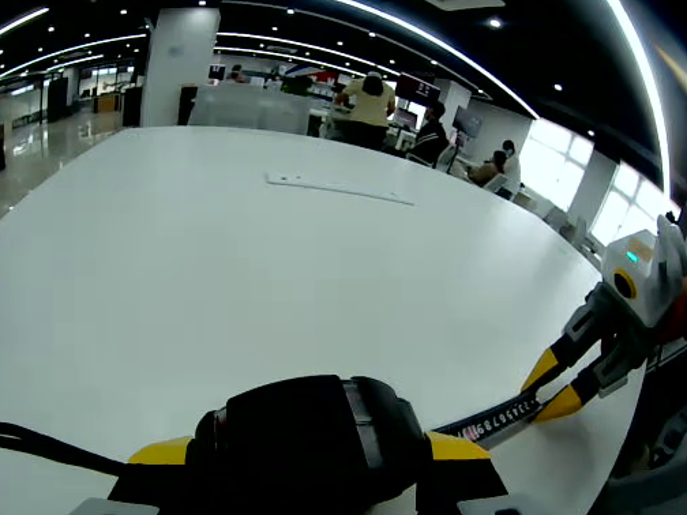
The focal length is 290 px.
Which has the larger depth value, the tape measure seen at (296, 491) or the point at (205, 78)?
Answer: point at (205, 78)
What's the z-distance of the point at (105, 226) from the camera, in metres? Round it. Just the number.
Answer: 0.24
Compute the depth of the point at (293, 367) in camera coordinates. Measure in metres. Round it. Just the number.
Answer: 0.18
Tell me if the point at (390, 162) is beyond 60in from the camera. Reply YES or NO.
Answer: NO
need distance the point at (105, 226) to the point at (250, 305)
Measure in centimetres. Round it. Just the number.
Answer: 21
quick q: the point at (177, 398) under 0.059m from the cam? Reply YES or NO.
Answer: NO
